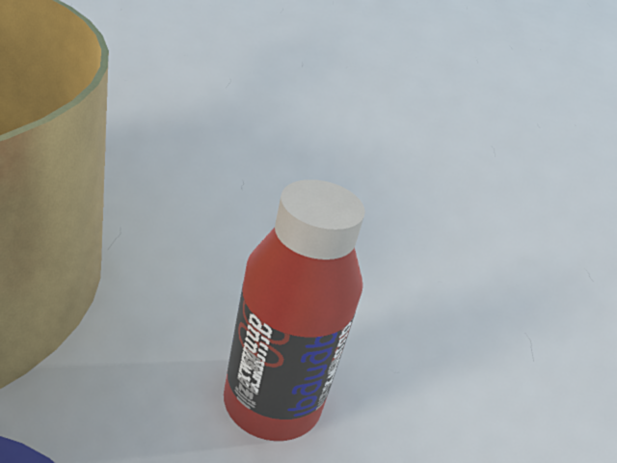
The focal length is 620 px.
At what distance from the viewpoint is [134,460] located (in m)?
0.240

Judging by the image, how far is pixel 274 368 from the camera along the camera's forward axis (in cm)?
23.4

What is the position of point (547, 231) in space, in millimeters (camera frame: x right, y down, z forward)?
(171, 0, 441)

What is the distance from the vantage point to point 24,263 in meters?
0.229

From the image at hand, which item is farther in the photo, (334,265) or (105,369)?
(105,369)

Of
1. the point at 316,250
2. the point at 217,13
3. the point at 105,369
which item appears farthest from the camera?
the point at 217,13

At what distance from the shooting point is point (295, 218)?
205 mm

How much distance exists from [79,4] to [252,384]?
0.515 m

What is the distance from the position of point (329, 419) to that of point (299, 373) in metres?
0.051

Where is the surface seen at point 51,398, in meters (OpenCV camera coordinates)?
(-0.106, 0.069, 0.255)

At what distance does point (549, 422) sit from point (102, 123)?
0.248 m

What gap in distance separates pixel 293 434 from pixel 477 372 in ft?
0.358

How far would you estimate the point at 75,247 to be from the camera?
258 millimetres

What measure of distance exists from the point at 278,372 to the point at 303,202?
0.068 meters

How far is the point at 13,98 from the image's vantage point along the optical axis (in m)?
0.340

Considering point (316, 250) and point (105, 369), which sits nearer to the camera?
point (316, 250)

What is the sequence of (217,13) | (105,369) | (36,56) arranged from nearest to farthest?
(105,369)
(36,56)
(217,13)

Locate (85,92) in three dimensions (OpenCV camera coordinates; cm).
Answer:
(-8.3, -5.2, 22.9)

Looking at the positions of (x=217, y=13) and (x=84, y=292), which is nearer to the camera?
(x=84, y=292)

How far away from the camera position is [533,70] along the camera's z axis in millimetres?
735

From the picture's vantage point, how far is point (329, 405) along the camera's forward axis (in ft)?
0.919

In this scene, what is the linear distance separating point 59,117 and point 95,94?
0.027m

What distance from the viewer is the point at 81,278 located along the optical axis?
27.5 cm
